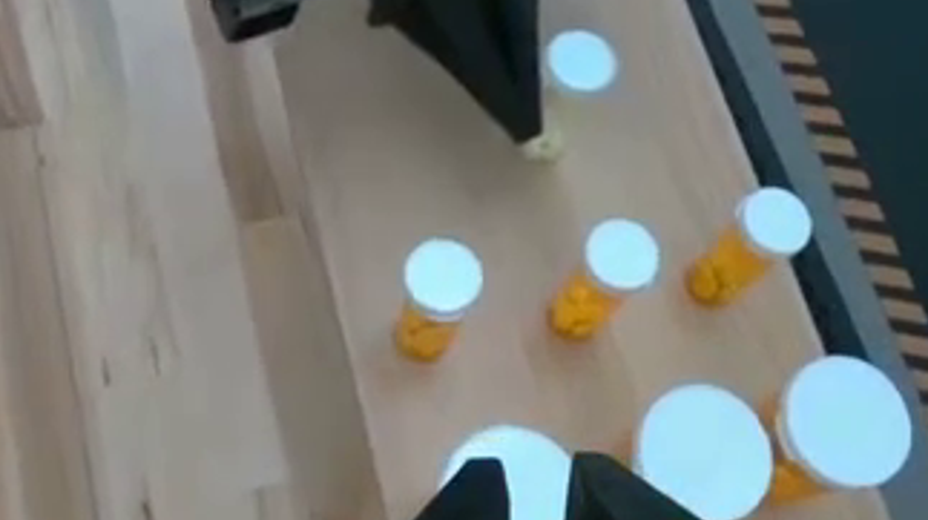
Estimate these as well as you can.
Question: how wide would u say the white cap located at <843, 423> is
I need it in cm. Reply in plain English.
Answer: The width across the white cap located at <843, 423> works out to 4.5 centimeters.

Question: Please tell me the depth of the white cap located at <843, 423> as seen from the camera. I need it in cm. Reply in plain English.
Answer: From where the picture was taken, the white cap located at <843, 423> is about 31.0 centimeters away.

